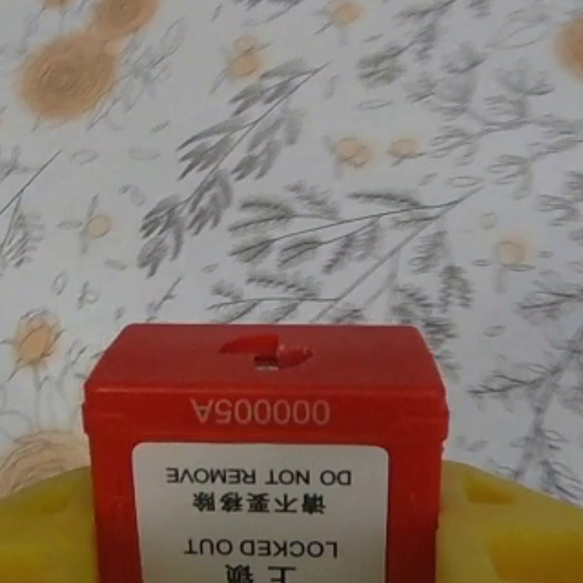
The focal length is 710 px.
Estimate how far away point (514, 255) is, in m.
0.24
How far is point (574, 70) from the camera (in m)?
0.27
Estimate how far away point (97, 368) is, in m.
0.08
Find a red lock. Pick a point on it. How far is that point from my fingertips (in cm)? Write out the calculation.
Where the fingertips would meet: pixel (263, 505), depth ≈ 9.4 cm
Red lock: pixel (266, 458), depth ≈ 7.3 cm
Forward = object depth - fingertip depth = 7.3 - 9.4 = -2.1 cm
Right of the fingertips ≈ 0.0 cm
Down from the fingertips ≈ -1.2 cm
Total distance = √(forward² + right² + down²) = √((-2.1)² + 0.0² + (-1.2)²) = 2.4 cm
